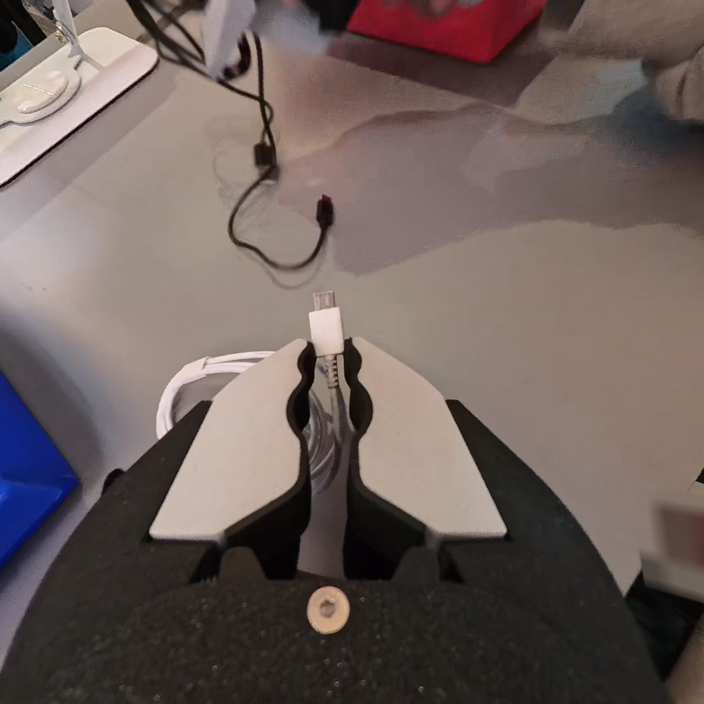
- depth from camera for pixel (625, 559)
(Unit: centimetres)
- From the viewpoint of this photo, pixel (625, 559) is 13.5 centimetres away.
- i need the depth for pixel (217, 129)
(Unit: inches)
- Along the camera's viewing axis, pixel (217, 129) is 11.7 inches out.
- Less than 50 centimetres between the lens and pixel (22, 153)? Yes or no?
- Yes.
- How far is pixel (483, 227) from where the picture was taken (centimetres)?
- From where the picture was taken, pixel (483, 227) is about 21.2 centimetres away.
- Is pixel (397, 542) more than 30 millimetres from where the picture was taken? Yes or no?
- Yes.
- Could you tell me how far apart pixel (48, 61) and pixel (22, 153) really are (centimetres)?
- The distance separating pixel (48, 61) and pixel (22, 153) is roughly 16.5 centimetres.
